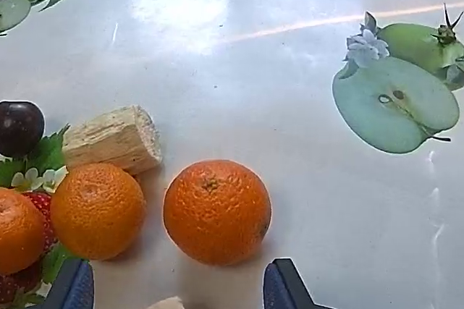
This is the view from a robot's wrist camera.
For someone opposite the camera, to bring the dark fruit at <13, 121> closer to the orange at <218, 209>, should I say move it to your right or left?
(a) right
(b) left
b
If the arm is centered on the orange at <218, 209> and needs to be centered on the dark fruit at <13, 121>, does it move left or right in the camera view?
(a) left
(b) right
a
